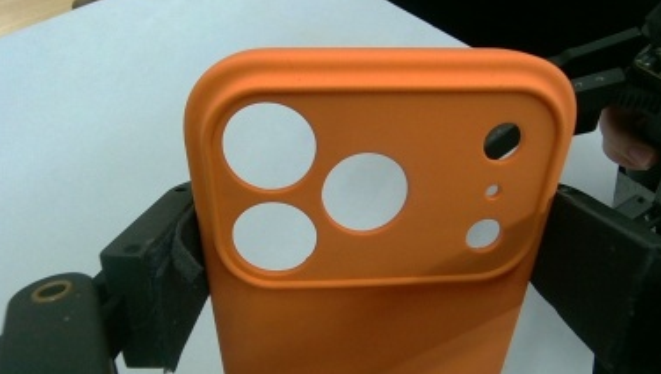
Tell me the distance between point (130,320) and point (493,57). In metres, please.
Somewhere around 0.079 m.

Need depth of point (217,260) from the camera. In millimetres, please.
81 mm.

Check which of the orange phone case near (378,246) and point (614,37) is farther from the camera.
Point (614,37) lies farther out.

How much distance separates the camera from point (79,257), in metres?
0.220 m, roughly.

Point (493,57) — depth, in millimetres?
The depth is 67 mm.

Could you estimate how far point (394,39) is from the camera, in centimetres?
Its depth is about 43.3 cm.

